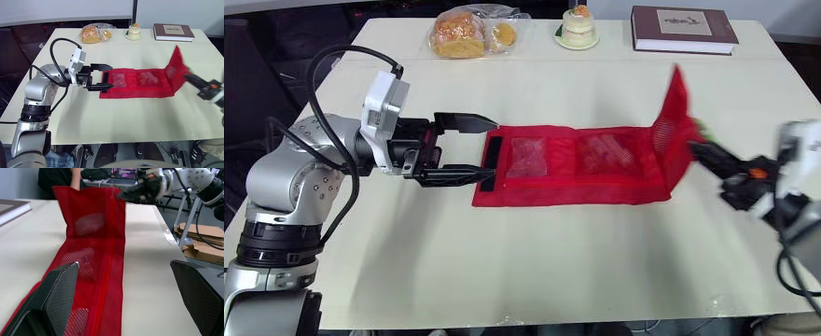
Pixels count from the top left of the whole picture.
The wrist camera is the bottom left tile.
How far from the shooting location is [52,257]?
35.0 centimetres

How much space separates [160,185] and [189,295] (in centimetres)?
30.5

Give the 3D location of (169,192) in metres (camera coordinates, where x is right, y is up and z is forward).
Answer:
(0.146, 0.155, 0.351)

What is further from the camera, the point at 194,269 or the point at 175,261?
the point at 175,261

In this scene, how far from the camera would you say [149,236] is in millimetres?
456

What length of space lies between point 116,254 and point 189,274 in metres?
0.273

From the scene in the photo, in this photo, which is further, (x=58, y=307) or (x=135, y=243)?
(x=135, y=243)

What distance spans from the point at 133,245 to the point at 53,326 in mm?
362

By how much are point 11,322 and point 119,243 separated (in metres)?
0.344

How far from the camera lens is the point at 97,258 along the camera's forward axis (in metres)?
0.330

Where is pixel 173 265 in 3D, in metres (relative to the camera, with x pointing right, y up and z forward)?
(0.045, -0.009, 0.103)

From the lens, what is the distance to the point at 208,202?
36.1 cm

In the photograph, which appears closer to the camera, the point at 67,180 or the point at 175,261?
the point at 175,261

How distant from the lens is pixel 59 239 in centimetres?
42.7

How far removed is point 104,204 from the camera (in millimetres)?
345

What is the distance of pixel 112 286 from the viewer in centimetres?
26.8

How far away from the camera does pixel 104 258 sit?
1.080ft

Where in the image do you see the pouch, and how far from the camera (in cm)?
[94,255], 33.9 cm
